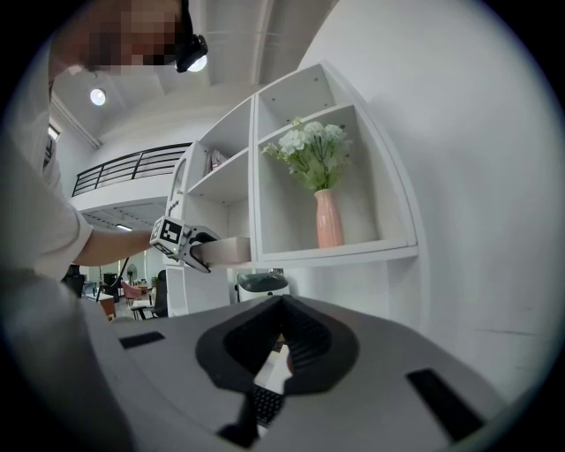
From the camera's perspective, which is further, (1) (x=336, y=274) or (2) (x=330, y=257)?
(1) (x=336, y=274)

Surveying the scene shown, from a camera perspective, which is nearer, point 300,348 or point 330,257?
point 300,348

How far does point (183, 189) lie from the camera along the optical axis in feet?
1.675

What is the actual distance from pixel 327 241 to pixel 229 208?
1.986 ft

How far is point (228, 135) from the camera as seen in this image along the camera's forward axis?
584 millimetres

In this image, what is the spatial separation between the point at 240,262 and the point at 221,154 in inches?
24.39

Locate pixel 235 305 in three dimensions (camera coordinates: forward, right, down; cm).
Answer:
(8.7, -3.6, 5.9)

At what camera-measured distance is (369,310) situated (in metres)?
0.398

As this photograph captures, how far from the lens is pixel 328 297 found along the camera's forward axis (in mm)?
662

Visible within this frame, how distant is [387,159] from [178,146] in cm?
372.6

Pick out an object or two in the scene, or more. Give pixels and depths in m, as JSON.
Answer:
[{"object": "box", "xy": [231, 252], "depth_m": 0.289}]

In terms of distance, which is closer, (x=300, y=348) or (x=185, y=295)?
(x=300, y=348)

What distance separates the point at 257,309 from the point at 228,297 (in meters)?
0.658

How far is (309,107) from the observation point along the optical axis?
462mm

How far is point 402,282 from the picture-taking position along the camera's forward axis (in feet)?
0.749

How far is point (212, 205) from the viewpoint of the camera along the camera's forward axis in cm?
62.9

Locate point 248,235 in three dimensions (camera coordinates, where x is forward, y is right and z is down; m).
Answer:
(0.613, -0.165, 0.044)

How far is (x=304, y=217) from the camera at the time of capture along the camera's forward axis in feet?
1.612
